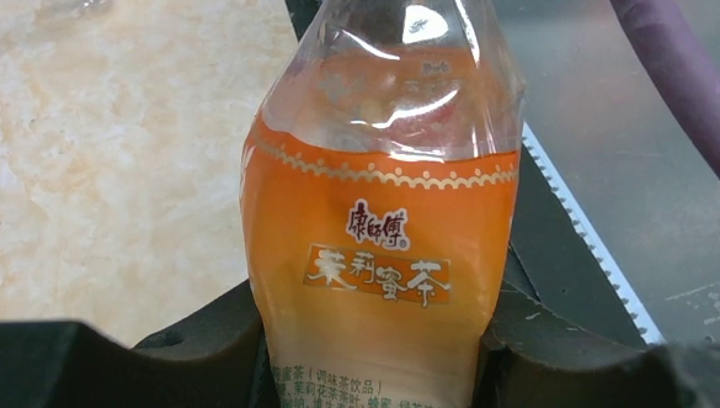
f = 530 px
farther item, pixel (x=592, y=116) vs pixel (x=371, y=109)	Pixel (x=592, y=116).
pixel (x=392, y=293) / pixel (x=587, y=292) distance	0.323 meters.
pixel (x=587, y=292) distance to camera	0.364 meters.
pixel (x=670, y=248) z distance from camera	0.383 meters.
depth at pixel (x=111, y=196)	0.422 meters.
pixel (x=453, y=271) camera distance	0.081 meters.
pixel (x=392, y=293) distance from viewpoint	0.082 meters.
